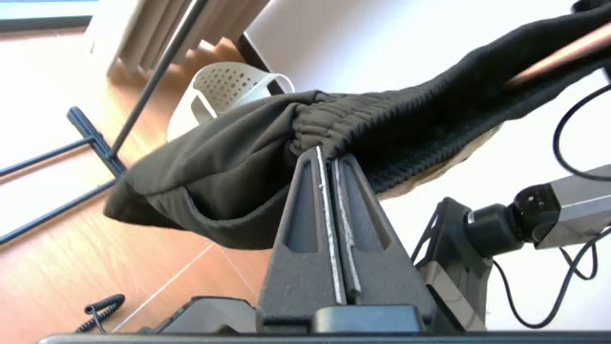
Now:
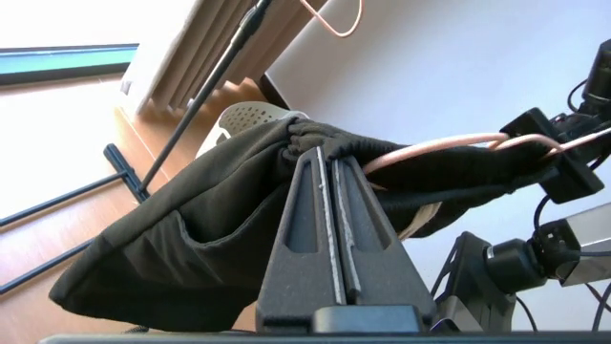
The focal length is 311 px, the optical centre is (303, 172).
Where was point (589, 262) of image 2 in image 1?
[565, 226]
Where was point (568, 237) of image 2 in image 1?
[549, 199]
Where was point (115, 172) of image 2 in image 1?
[81, 137]
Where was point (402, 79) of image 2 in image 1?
[387, 41]
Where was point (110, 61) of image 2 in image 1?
[68, 13]
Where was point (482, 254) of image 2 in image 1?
[463, 219]
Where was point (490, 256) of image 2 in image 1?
[470, 221]
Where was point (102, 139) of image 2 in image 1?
[65, 102]
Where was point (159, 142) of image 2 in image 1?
[129, 106]
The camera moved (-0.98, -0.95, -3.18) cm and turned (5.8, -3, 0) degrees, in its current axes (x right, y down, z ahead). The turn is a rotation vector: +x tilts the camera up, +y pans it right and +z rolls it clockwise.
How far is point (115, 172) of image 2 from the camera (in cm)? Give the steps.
Same point in image 1: (81, 137)
Lens distortion: small
With the camera's turn undone = (81, 137) rotated by (-5.8, 3, 0) degrees = (106, 169)
Shift in x = 106 - 115 = -9 px, too small to triangulate
Depth by eye ≈ 107.8 cm
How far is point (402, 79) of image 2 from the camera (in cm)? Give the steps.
Same point in image 1: (387, 41)
Lens distortion: small
With the camera's turn undone = (387, 41) rotated by (-5.8, 3, 0) degrees = (401, 75)
Shift in y = 75 - 79 = -4 px, too small to triangulate
Depth by eye ≈ 137.5 cm
